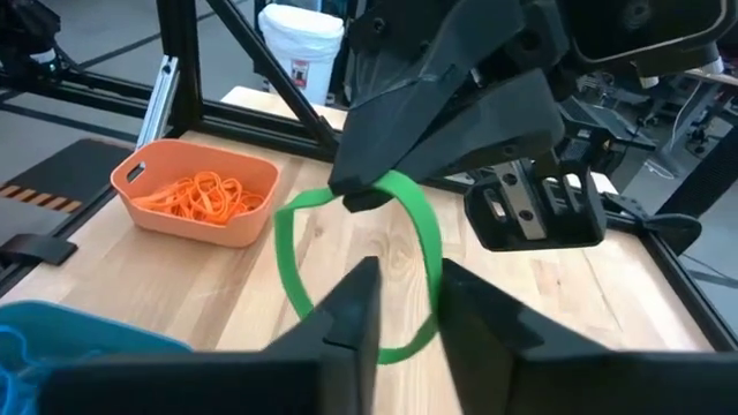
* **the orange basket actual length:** 16 centimeters
